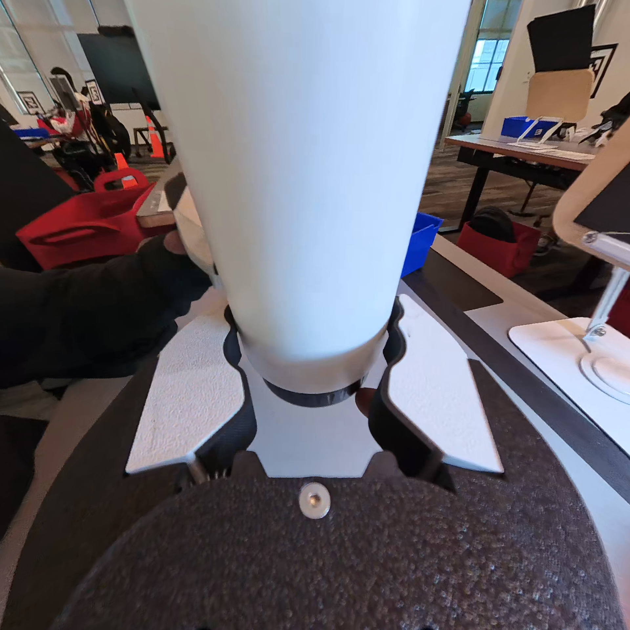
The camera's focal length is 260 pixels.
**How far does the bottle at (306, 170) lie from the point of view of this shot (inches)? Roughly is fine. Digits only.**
2

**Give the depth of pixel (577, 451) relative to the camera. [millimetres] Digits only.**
278

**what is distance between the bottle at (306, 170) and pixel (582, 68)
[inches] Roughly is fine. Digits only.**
85

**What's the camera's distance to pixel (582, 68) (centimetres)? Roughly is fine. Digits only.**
129

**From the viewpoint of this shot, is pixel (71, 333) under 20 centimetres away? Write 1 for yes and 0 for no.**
0

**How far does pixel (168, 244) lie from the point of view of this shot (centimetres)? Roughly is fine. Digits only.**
22

